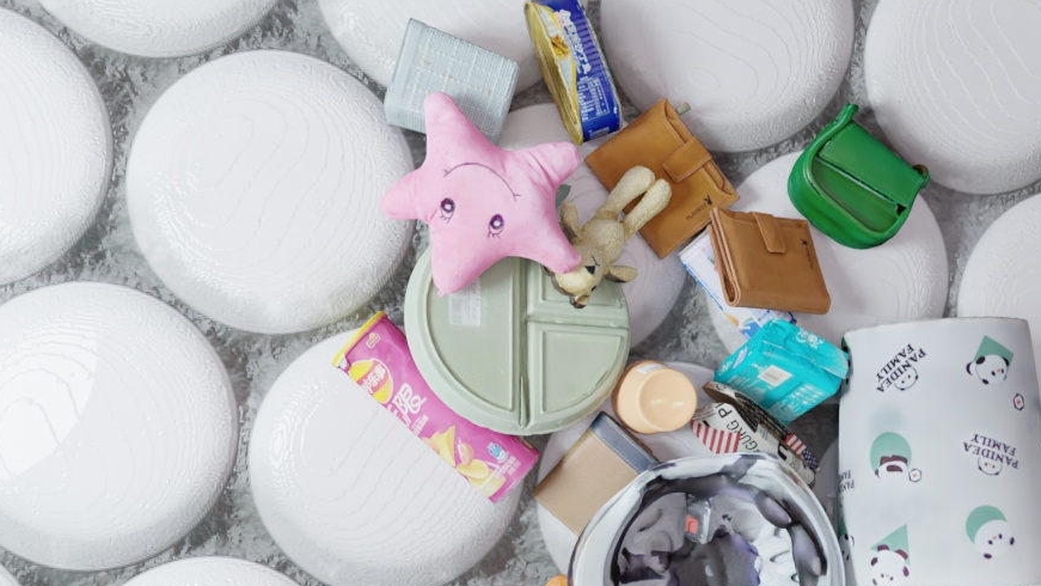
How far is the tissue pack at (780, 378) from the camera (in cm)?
110.1
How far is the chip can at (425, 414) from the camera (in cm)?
107.5
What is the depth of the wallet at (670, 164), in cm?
112.7
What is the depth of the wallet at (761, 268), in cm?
110.8
